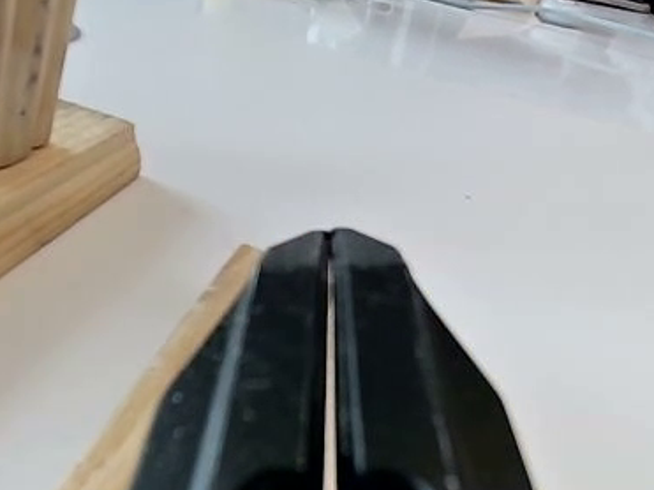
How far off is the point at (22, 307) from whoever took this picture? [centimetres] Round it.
about 17 centimetres

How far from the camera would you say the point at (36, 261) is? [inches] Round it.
about 7 inches

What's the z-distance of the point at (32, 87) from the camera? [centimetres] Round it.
about 17 centimetres

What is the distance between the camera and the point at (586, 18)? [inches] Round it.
about 27 inches

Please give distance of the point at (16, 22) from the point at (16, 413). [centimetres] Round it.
about 11 centimetres

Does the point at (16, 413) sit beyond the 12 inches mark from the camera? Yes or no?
no

